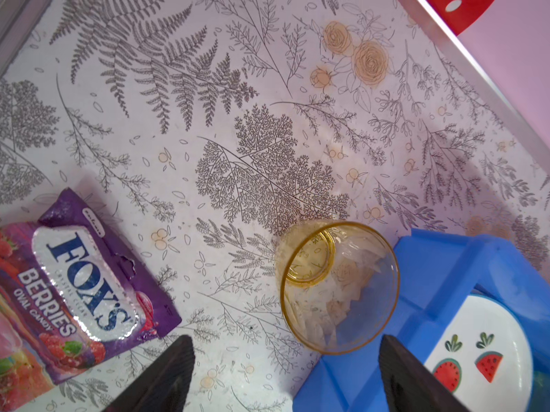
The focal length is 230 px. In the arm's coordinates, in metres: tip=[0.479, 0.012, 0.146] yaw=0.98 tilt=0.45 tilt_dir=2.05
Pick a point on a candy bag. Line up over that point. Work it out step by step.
Candy bag: at (67, 302)
Spot straight below the gripper: (253, 260)
Error right in the image ≈ -0.142 m
Error up in the image ≈ -0.015 m
Image right, in the arm's axes = (cos(yaw), sin(yaw)) = (cos(0.98), sin(0.98)) = (0.557, 0.830)
Image up, in the arm's axes = (-sin(yaw), cos(yaw)) = (-0.830, 0.557)
Move = error right × image right + error up × image up = -0.142 × (0.557, 0.830) + (-0.015) × (-0.830, 0.557) = (-0.067, -0.126) m
Goal = tip + move = (0.479, 0.012) + (-0.067, -0.126) = (0.412, -0.114) m
Length of the move = √((-0.067)² + (-0.126)²) = 0.143 m
Lined up before moving (within 0.02 m)? 0.143 ≥ 0.02, so no
